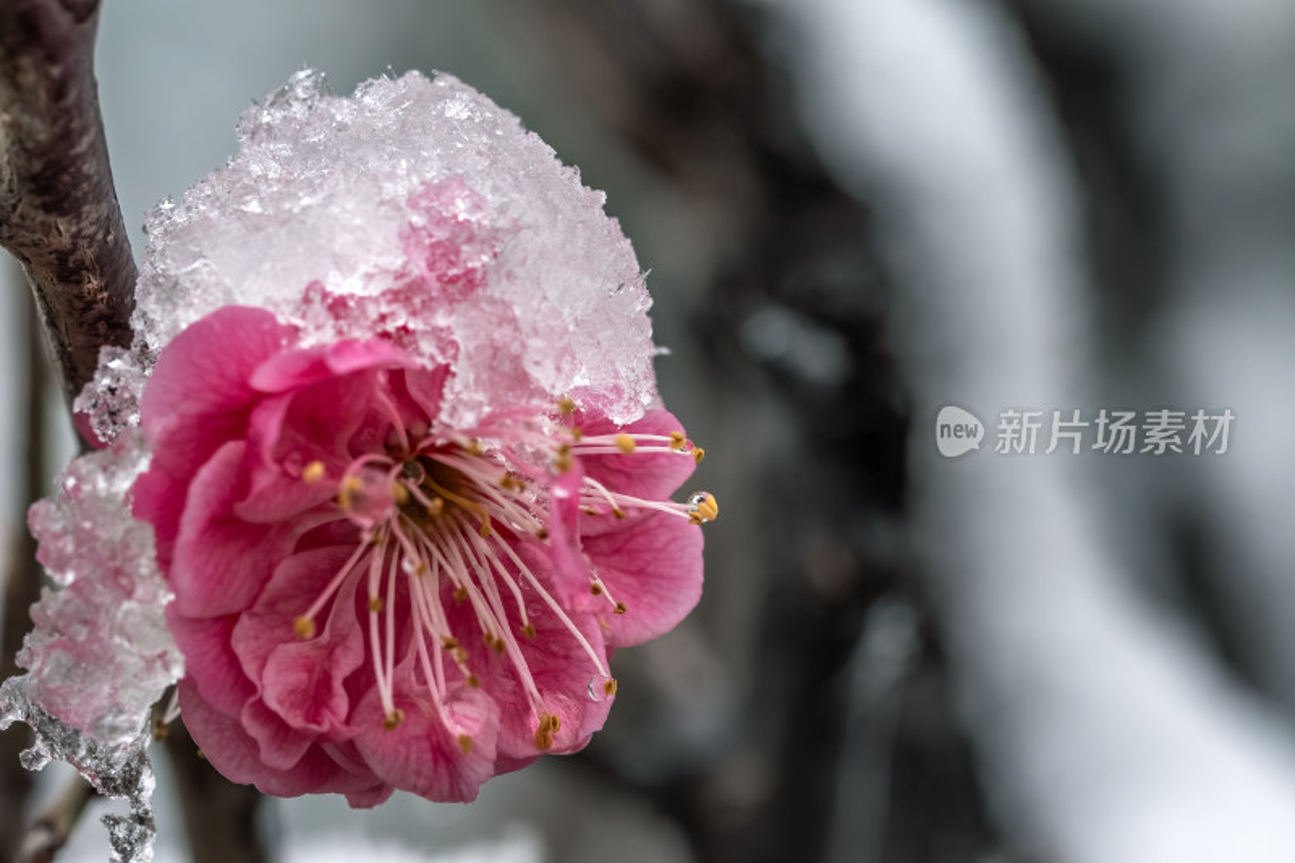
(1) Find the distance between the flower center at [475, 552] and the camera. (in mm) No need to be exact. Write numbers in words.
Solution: seventy-four millimetres
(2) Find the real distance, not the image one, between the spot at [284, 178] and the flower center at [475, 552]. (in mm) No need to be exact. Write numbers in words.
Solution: twenty millimetres
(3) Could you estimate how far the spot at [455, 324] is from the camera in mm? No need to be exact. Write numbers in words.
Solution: sixty-five millimetres
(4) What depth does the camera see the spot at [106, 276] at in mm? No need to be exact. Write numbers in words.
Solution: sixty-seven millimetres
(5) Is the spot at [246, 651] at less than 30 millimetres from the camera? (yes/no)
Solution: no
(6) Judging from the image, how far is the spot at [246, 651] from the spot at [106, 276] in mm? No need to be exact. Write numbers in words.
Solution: eighteen millimetres
